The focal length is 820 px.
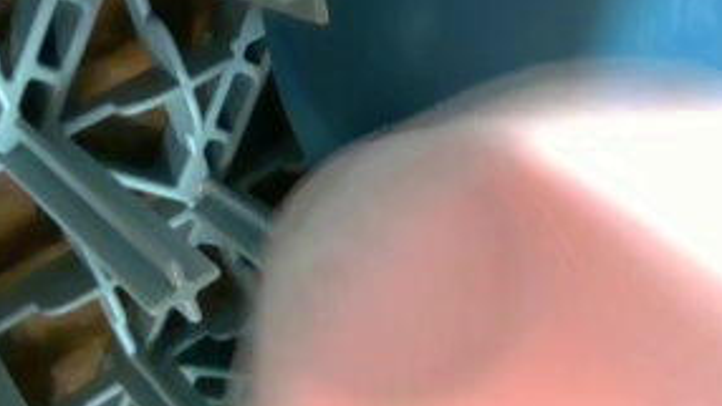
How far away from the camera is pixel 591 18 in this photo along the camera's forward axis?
164mm

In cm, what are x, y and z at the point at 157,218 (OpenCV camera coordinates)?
(-3.7, 0.3, 14.8)

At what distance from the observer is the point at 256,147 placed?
0.752 feet

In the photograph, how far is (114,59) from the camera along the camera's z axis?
0.20m

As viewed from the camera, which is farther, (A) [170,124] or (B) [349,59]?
(A) [170,124]

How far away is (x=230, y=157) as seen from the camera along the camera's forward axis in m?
0.22

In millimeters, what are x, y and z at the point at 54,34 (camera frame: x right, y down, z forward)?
(-70, -38, 184)

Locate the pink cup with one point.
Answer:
(614, 344)

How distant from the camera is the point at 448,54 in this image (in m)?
0.17

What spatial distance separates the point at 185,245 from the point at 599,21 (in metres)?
0.09

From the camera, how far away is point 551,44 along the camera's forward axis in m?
0.17

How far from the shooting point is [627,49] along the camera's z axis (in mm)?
169

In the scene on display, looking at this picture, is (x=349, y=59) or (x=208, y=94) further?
(x=208, y=94)

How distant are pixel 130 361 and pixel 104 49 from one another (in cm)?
8.9

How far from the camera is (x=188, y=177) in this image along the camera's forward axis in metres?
0.21
